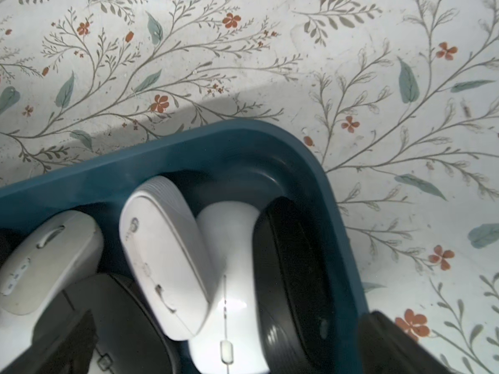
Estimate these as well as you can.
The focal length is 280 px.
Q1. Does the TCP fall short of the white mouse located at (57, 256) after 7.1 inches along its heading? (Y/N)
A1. N

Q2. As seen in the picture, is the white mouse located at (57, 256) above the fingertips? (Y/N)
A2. Y

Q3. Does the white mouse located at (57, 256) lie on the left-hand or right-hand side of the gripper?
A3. Left

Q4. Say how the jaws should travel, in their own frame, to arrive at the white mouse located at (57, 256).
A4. Left by 4.3 inches, down by 1.6 inches, forward by 2.9 inches

